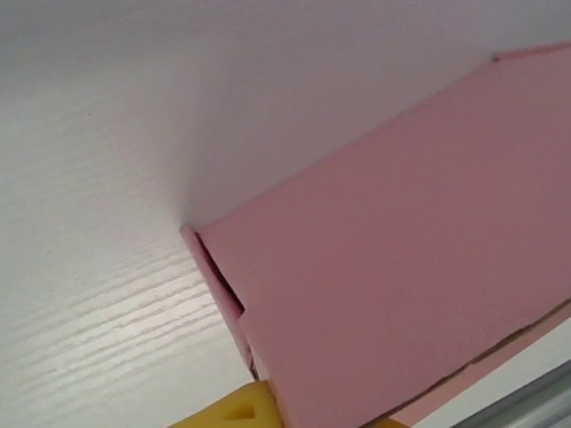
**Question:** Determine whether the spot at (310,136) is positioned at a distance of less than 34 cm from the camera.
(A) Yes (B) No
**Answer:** A

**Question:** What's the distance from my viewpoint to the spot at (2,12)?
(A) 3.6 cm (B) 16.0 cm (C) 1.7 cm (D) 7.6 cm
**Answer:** B

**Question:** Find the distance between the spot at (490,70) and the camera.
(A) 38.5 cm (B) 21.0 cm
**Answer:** B

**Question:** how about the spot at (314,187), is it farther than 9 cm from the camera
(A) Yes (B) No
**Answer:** A

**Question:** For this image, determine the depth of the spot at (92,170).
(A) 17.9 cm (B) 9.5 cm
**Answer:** A

